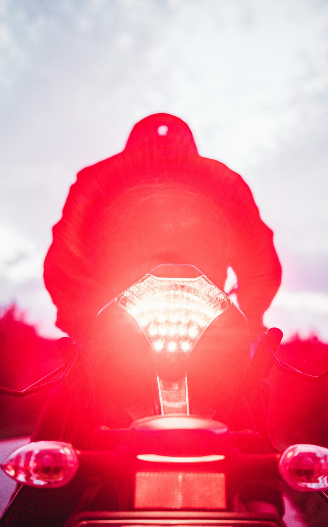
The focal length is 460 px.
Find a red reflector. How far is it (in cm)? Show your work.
Position in the image: (179, 490)
Opposite edges: (135, 490), (225, 490)
Size in the image = 225 − 135 = 90 px
Physical size ≈ 9.8 cm
Depth = focal length × physical size / size in the image = 460 × 9.8 / 90 = 50.1 cm
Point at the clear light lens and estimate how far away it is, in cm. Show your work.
Position in the image: (173, 310)
Opposite edges: (115, 301), (226, 309)
Size in the image = √((226 − 115)² + (309 − 301)²) = 111 px
Physical size ≈ 16.5 cm
Depth = focal length × physical size / size in the image = 460 × 16.5 / 111 = 68.4 cm
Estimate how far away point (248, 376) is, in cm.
66.1
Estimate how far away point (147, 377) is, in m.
0.637
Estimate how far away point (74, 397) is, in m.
0.647
